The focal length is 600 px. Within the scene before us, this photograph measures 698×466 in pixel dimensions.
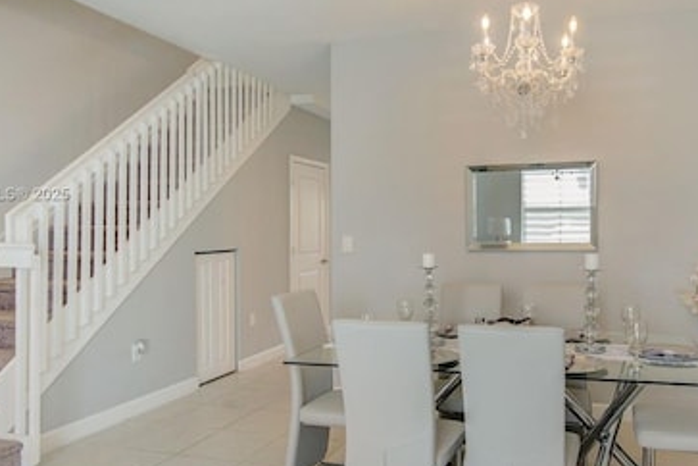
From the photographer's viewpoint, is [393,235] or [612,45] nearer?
[612,45]

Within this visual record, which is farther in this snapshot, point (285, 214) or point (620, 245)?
point (285, 214)

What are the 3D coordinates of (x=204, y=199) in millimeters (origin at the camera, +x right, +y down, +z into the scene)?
(-1141, -288, 5148)

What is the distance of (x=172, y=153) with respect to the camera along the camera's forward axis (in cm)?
482

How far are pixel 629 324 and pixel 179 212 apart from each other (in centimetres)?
347

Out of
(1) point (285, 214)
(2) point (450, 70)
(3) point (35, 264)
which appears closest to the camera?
(3) point (35, 264)

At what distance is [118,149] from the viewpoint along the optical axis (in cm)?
432

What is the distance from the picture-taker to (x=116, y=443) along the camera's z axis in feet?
12.9

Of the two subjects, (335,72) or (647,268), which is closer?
(647,268)

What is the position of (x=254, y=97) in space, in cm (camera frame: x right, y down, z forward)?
(-85, -127, 575)

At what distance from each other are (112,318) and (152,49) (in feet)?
9.63

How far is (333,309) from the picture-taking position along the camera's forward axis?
4626 millimetres

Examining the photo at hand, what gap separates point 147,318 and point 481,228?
8.09ft

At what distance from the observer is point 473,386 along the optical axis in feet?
6.81

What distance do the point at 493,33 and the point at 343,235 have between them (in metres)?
1.82

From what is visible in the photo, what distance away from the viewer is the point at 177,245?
16.0ft

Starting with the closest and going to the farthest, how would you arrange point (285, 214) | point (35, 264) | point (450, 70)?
point (35, 264), point (450, 70), point (285, 214)

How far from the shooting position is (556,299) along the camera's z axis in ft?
11.3

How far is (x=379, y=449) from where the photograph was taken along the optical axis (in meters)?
2.33

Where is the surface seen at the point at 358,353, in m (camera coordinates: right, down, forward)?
(0.05, 0.43, 2.25)

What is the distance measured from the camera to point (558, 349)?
1.91 m

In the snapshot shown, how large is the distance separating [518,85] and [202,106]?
309 cm

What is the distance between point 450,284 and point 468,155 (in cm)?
92
